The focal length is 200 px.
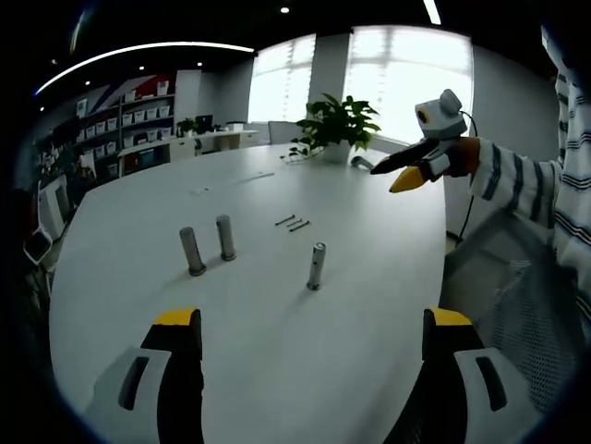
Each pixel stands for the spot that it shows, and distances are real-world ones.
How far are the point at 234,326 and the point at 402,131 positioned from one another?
270.4 cm

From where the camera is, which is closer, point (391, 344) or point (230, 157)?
point (391, 344)

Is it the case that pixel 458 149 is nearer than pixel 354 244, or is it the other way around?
pixel 458 149

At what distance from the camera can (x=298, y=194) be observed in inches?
20.36

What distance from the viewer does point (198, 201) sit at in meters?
0.43

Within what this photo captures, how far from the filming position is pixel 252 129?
3911 mm

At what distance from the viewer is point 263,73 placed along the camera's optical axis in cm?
321.8

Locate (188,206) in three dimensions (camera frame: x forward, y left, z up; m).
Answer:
(0.400, 0.284, 0.047)

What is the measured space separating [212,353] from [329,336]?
4.82 inches

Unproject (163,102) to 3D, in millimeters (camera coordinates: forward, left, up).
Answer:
(3204, 3726, 3191)

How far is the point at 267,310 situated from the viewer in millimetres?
205

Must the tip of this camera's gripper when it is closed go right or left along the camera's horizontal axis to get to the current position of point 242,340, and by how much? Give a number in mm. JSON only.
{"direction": "left", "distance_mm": 71}

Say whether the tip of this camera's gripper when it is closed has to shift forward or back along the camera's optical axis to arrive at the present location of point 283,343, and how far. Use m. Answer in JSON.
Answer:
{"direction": "forward", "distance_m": 0.055}

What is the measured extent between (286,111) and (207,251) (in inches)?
146.44

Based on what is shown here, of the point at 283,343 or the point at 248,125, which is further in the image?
the point at 248,125

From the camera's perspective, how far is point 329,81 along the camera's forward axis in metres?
2.41

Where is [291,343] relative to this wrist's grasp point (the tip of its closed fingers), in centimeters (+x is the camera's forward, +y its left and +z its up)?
(5.6, 2.1, -6.0)

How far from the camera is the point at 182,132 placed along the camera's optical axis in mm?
2567

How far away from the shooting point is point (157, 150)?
343.1 cm

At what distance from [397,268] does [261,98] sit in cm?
445.1

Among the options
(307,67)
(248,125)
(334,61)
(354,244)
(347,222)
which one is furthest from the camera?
(248,125)

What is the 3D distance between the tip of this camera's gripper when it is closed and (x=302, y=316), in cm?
9.7

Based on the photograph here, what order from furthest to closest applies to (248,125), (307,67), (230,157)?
1. (248,125)
2. (307,67)
3. (230,157)

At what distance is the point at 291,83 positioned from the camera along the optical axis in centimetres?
293.6

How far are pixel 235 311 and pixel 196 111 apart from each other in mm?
5966

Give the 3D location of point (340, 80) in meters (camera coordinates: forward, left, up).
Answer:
(2.294, -0.471, 2.180)

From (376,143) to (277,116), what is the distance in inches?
84.24
